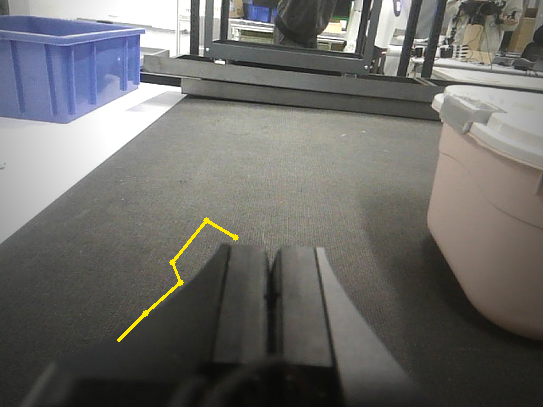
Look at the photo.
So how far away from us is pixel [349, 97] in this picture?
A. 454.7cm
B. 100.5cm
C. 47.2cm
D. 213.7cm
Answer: B. 100.5cm
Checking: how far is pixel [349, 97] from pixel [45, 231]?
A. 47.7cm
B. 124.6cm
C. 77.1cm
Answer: C. 77.1cm
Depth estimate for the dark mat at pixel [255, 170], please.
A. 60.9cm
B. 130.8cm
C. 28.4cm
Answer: A. 60.9cm
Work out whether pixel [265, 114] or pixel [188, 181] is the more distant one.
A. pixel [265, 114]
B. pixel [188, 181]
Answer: A. pixel [265, 114]
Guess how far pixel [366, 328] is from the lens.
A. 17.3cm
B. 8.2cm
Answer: B. 8.2cm
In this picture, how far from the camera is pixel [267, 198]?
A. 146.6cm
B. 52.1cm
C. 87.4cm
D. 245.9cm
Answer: B. 52.1cm
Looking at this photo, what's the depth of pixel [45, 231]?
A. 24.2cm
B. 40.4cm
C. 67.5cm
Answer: B. 40.4cm
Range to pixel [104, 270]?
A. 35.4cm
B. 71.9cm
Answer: A. 35.4cm
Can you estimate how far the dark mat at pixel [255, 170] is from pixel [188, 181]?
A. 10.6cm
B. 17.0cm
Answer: A. 10.6cm
